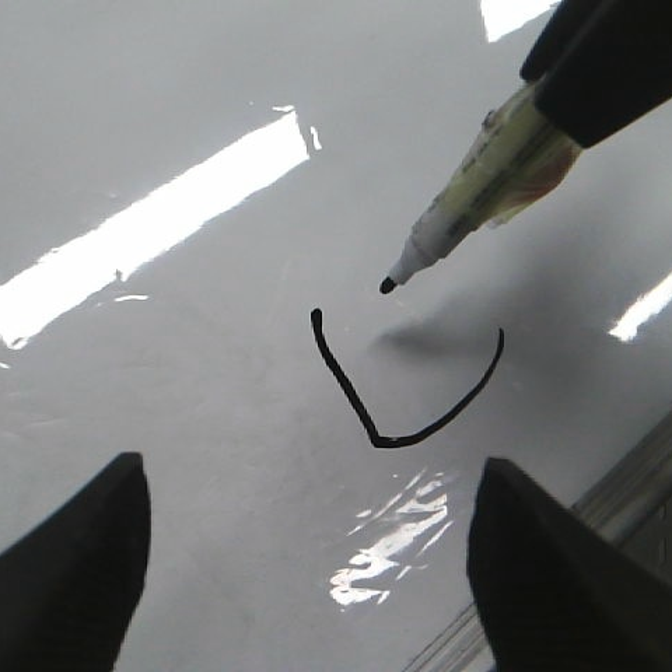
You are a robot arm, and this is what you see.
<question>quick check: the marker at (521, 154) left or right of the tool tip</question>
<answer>Hmm, right.</answer>
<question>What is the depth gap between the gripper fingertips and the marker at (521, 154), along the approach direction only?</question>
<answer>That'd be 0.092 m.</answer>
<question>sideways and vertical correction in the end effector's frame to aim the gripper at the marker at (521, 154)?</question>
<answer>Move the gripper 0.059 m to the right and 0.045 m up.</answer>
